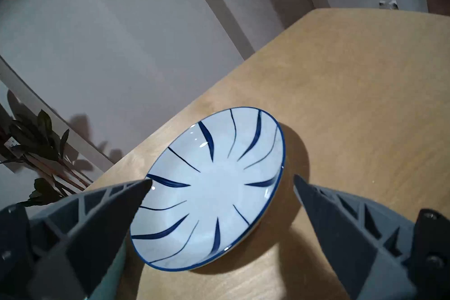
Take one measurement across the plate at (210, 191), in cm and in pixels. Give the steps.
True size: about 18.7 cm
Edges: (151, 266), (265, 111)
Apparent size = sqrt((265 - 151)^2 + (266 - 111)^2) = 192 px
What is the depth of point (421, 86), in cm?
18.9
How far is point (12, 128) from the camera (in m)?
1.150
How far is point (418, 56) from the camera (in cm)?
21.3
